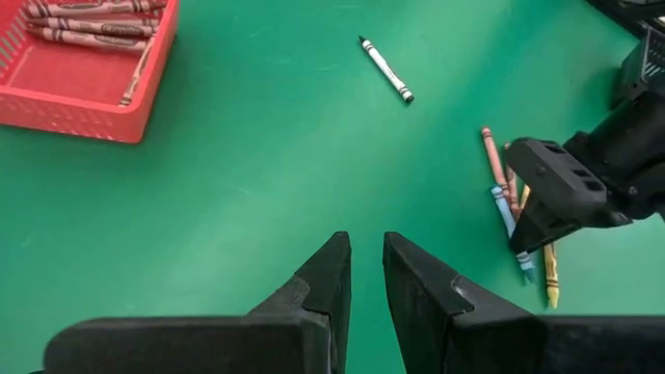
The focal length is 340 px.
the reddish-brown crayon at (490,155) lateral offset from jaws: 5.7 in right.
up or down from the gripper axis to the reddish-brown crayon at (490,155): Down.
